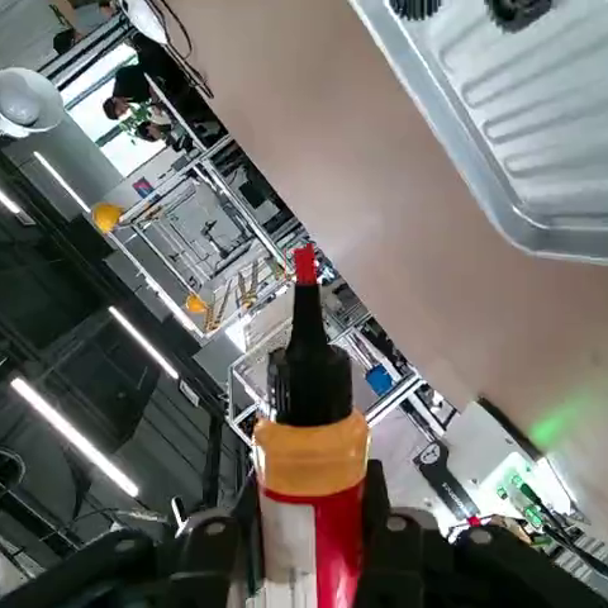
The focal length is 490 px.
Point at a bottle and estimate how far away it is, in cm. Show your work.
Location: (312, 450)
Edge pixels: (256, 426), (366, 426)
Size in pixels = 366 − 256 = 110 px
Physical size ≈ 2.7 cm
Depth = focal length × physical size ÷ size in pixels = 490 × 2.7 ÷ 110 = 12.0 cm
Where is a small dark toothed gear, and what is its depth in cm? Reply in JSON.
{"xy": [514, 18], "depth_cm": 16.5}
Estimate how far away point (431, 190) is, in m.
0.370
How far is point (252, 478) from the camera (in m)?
0.135
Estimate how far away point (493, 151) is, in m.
0.250
